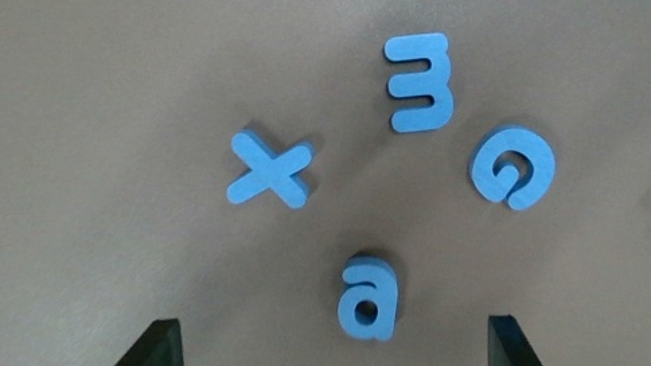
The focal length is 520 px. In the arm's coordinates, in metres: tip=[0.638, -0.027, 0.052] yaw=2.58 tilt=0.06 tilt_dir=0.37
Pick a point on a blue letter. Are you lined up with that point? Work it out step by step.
Blue letter: at (371, 280)
Spot straight below the gripper: (346, 262)
Error right in the image ~ 0.011 m
Error up in the image ~ -0.007 m
Image right, in the arm's axes = (cos(yaw), sin(yaw)) = (cos(2.58), sin(2.58)) = (-0.846, 0.533)
Image up, in the arm's axes = (-sin(yaw), cos(yaw)) = (-0.533, -0.846)
Move = error right * image right + error up * image up = 0.011 * (-0.846, 0.533) + (-0.007) * (-0.533, -0.846) = (-0.006, 0.012) m
Target = tip + move = (0.638, -0.027) + (-0.006, 0.012) = (0.632, -0.015) m
Length of the move = sqrt((-0.006)**2 + 0.012**2) = 0.013 m
Lined up (within 0.02 m)? 0.013 < 0.02, so yes
